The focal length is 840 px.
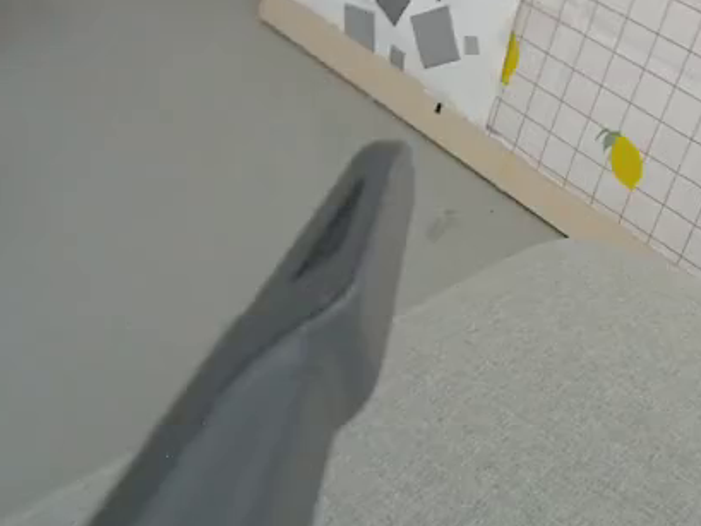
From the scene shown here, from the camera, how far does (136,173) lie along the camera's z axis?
3.885ft

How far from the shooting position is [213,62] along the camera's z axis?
57.91 inches

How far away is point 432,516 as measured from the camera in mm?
345

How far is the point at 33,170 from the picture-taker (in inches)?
45.17

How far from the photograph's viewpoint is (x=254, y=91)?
141.5cm

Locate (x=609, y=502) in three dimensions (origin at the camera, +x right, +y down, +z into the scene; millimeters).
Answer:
(107, 100, 358)

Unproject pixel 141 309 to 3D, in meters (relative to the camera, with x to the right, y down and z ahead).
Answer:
(-0.218, 0.043, 0.991)

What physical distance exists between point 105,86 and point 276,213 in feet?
1.25

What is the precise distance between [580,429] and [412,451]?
81 mm

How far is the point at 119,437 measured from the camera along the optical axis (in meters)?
0.86

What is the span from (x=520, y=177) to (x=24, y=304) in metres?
0.65

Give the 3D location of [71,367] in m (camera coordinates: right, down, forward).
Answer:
(-0.262, 0.094, 0.915)

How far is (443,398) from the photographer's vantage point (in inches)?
15.86

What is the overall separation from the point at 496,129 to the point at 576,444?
2.990ft

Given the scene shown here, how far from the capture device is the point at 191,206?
114.7cm

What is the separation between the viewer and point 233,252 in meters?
1.09

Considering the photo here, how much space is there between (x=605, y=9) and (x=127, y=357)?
0.69m
